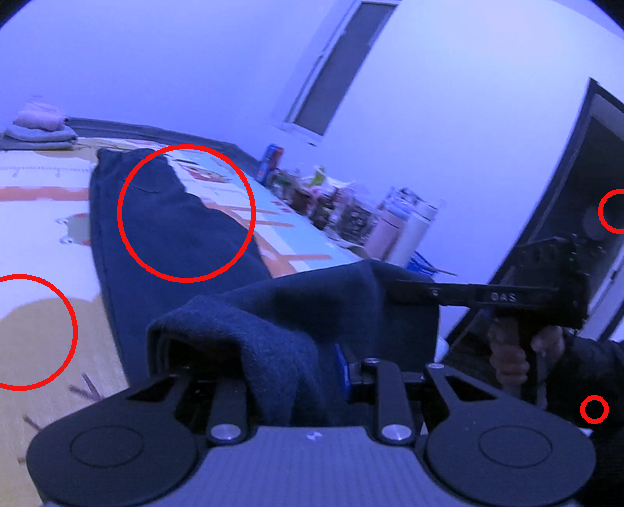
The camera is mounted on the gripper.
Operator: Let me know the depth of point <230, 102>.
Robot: 199.3 centimeters
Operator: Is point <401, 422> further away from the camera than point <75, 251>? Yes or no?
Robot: no
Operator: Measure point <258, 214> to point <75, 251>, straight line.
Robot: 51.6 centimeters
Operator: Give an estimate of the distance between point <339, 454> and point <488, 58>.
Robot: 197.0 centimeters
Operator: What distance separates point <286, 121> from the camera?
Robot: 202.5 centimeters
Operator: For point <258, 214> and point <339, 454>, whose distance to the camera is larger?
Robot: point <258, 214>
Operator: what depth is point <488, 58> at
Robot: 112.0 centimeters
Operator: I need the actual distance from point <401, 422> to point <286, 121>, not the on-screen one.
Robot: 231.9 centimeters
